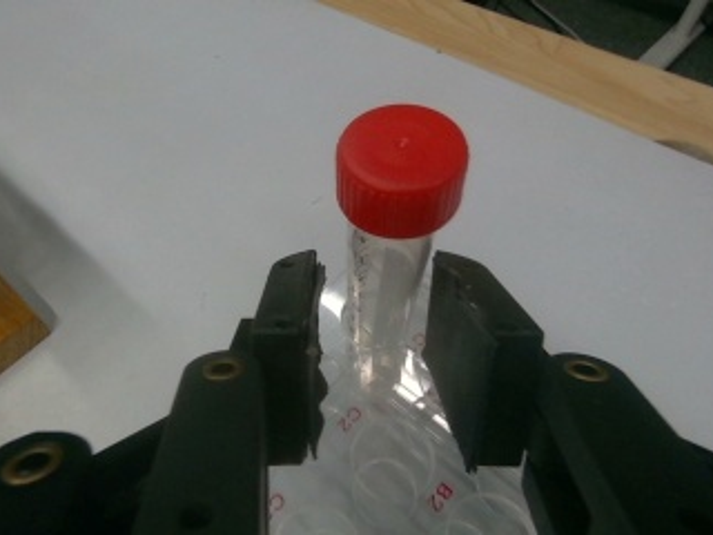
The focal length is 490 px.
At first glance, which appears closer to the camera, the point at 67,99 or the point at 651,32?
the point at 67,99

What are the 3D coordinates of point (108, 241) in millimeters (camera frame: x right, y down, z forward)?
(-120, -12, 226)

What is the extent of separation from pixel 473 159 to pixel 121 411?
0.201m

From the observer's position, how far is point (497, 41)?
0.349m

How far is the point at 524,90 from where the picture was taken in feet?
0.935

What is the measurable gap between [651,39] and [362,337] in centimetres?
165.7

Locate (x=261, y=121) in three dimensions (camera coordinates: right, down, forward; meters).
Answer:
(-0.054, -0.084, 0.275)

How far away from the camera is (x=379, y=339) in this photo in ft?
0.307

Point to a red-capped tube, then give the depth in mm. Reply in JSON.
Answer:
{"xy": [397, 239], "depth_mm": 66}

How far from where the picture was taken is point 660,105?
306 mm

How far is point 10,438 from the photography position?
0.174 meters

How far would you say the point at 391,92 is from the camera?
0.287 meters

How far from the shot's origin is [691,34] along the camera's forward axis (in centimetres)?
131.5

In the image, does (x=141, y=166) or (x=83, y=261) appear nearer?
(x=83, y=261)

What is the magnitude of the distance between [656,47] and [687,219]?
1.362 m

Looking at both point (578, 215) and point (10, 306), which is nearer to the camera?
point (10, 306)

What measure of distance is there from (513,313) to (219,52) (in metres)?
0.303

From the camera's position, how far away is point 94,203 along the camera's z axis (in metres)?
0.241
